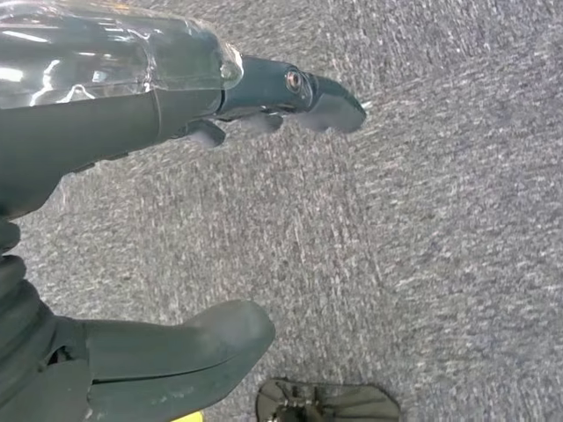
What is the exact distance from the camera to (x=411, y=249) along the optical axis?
17.32 inches

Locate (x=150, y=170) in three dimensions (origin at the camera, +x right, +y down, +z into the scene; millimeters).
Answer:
(-202, -64, 585)

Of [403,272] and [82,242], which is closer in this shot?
[403,272]

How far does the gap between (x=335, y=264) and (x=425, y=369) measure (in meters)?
0.150

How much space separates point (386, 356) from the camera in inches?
16.88

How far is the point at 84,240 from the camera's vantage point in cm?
60.6

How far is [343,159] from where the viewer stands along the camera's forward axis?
0.486 metres

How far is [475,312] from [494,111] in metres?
0.228

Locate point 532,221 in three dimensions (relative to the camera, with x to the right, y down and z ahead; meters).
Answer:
(0.267, 0.012, 0.404)

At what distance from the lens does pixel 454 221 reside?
16.93 inches

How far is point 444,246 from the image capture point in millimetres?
429

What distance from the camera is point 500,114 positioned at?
0.432 m

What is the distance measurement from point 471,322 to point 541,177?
173mm

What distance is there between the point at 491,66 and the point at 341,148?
196 millimetres

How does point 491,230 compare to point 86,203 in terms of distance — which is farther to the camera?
point 86,203

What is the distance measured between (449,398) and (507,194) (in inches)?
8.98

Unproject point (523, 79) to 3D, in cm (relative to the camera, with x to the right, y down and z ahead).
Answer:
(27.5, -15.0, 43.0)

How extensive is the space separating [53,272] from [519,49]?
0.734 m

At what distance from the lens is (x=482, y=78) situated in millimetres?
445

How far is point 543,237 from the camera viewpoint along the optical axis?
39.8cm
